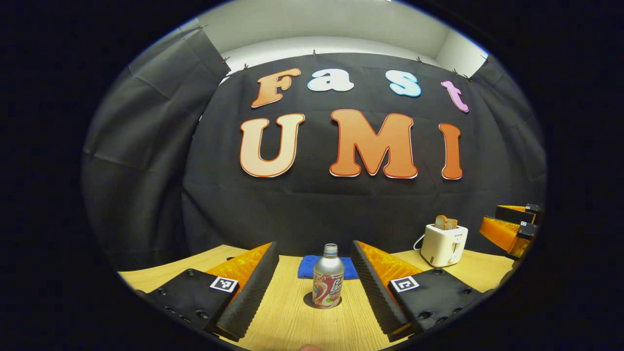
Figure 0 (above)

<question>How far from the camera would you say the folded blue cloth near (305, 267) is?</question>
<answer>Approx. 406 mm.</answer>
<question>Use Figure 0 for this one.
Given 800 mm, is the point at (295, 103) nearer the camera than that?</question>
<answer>Yep.</answer>
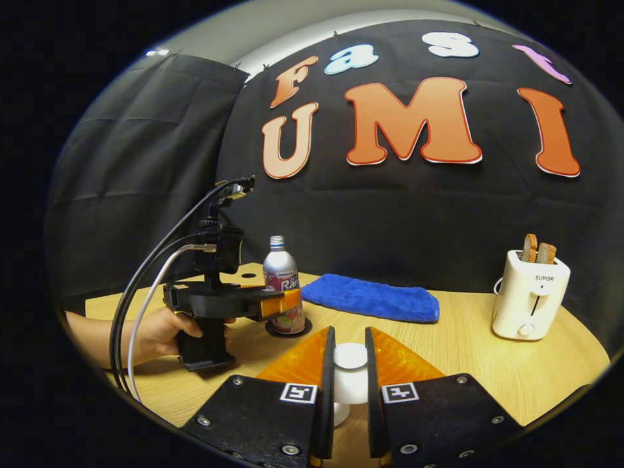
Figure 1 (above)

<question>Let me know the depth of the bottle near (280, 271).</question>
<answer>Approx. 308 mm.</answer>
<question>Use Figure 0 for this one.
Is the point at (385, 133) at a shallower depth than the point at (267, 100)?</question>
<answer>Yep.</answer>
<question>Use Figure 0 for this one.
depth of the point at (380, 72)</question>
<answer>Approx. 587 mm.</answer>
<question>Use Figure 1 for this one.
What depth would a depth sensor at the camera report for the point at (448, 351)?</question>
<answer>Approx. 224 mm.</answer>
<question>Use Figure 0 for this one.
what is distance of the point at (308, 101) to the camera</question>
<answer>Approx. 604 mm.</answer>
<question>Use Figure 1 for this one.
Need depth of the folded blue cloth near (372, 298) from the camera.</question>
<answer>Approx. 444 mm.</answer>
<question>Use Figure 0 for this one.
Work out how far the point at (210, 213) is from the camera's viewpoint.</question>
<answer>Approx. 581 mm.</answer>
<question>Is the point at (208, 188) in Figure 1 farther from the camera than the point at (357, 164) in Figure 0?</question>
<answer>Yep.</answer>
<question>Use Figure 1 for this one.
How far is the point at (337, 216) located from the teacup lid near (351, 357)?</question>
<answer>Approx. 494 mm.</answer>
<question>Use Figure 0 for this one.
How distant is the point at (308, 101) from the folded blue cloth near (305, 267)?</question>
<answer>Approx. 720 mm.</answer>
